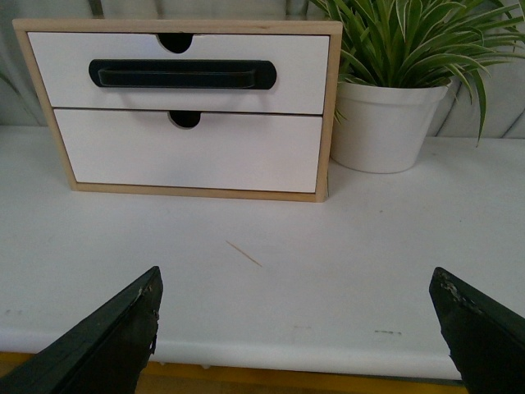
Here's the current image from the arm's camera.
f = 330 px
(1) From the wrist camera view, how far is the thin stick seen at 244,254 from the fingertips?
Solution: 24.6 cm
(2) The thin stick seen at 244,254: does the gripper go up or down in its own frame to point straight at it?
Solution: down
